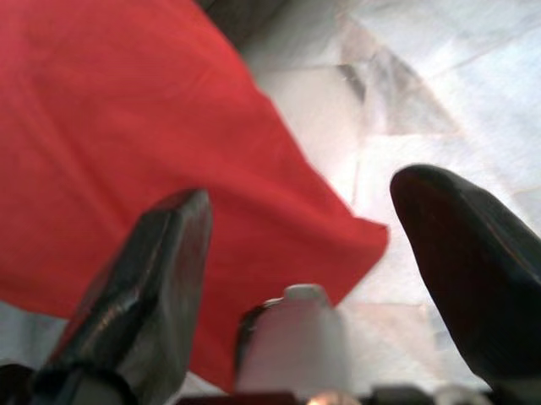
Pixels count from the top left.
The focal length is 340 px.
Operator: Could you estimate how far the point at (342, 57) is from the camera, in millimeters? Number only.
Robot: 694
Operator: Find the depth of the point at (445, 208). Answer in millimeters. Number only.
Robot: 74
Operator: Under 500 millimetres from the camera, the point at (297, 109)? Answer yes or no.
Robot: no
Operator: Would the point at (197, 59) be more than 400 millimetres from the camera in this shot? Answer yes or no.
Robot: no
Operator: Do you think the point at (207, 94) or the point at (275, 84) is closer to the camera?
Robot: point at (207, 94)
